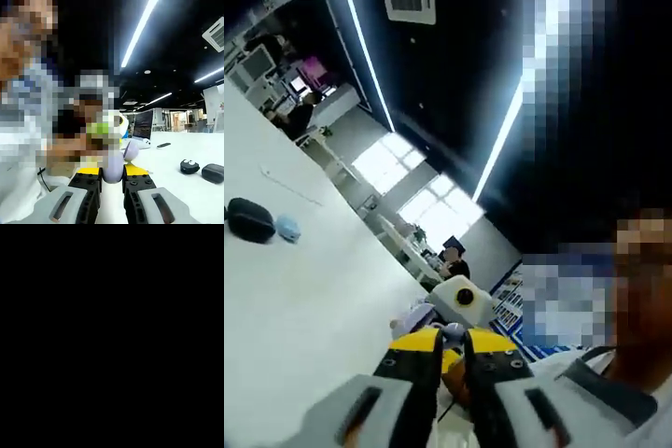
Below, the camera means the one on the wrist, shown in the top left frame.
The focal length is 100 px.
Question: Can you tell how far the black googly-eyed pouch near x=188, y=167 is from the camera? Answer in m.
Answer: 0.181m

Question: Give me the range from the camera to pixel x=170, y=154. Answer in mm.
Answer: 385mm

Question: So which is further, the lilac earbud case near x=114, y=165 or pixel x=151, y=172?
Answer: pixel x=151, y=172

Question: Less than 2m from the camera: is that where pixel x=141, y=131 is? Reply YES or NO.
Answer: YES

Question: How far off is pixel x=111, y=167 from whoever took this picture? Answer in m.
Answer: 0.083m

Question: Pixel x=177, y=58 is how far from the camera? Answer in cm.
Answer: 205.5cm

